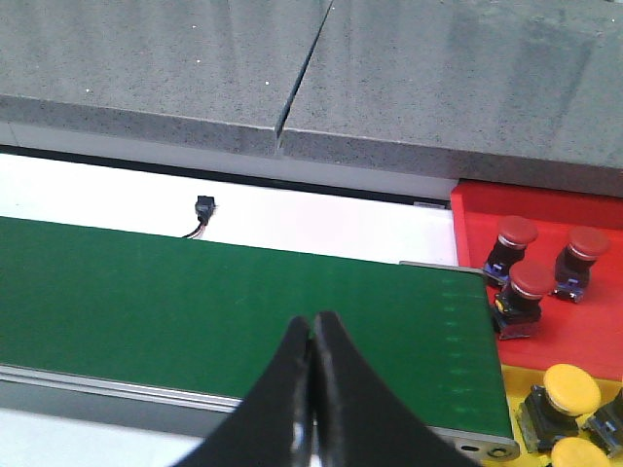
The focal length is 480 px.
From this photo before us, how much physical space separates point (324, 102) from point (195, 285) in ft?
0.992

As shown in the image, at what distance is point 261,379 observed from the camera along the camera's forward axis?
0.084 m

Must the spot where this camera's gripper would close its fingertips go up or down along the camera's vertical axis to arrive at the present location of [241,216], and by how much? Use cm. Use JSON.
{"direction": "up", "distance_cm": 4.0}

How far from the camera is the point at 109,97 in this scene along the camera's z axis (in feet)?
1.937

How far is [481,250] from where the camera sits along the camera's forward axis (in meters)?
0.544

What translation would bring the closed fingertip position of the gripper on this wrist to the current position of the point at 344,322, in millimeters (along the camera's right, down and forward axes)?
(23, 49, 269)

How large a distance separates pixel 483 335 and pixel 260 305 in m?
0.181

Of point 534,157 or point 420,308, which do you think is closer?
point 420,308

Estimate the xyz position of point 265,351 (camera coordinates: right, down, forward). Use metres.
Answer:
(-0.038, 0.098, 0.366)

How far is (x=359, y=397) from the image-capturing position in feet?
0.254

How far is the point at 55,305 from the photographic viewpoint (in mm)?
390

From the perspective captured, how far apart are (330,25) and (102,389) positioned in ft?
2.137

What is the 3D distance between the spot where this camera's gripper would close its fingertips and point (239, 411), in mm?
44

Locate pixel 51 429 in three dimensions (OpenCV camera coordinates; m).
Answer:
(-0.212, 0.166, 0.386)

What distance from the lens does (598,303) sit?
489mm

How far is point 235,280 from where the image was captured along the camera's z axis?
1.360 ft

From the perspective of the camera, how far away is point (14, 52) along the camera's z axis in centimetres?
67.7

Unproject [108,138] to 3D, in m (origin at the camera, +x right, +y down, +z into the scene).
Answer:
(-0.265, -0.109, 0.617)

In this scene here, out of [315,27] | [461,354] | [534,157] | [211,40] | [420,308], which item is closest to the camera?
[461,354]

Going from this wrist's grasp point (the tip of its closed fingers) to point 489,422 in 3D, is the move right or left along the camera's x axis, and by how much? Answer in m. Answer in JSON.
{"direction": "right", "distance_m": 0.118}

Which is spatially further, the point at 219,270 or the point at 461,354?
the point at 219,270

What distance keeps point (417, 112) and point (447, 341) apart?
0.313 meters

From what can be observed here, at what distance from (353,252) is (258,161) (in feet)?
0.564

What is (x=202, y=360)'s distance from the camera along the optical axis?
14.12 inches

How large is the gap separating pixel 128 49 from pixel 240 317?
499 millimetres

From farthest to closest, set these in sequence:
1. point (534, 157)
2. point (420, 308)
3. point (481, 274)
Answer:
point (534, 157) → point (481, 274) → point (420, 308)

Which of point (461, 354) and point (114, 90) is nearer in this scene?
point (461, 354)
